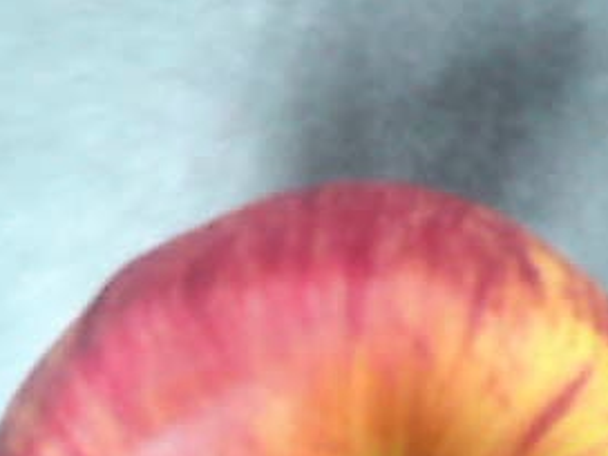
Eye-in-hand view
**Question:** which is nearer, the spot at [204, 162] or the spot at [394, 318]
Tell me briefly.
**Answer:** The closer one is the spot at [394, 318].

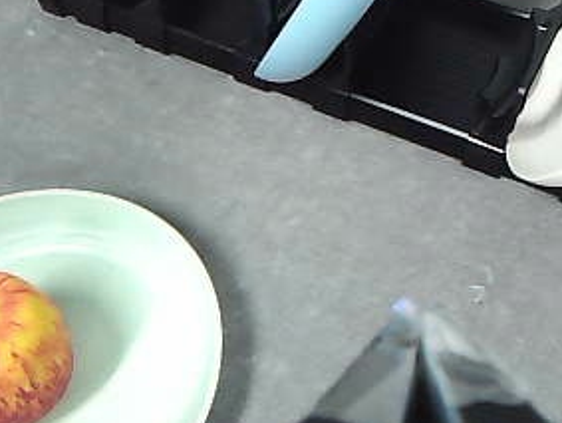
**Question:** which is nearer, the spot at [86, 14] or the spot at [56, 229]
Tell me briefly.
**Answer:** The closer one is the spot at [56, 229].

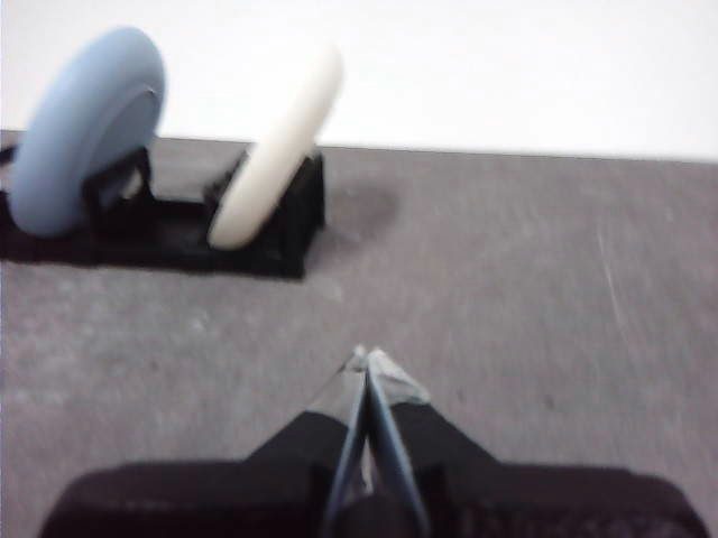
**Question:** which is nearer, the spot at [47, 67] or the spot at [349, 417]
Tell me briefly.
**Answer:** The closer one is the spot at [349, 417].

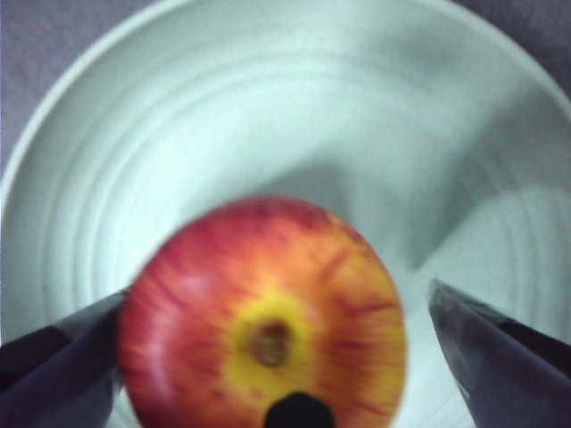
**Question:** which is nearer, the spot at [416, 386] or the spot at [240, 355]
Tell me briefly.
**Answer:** The closer one is the spot at [240, 355].

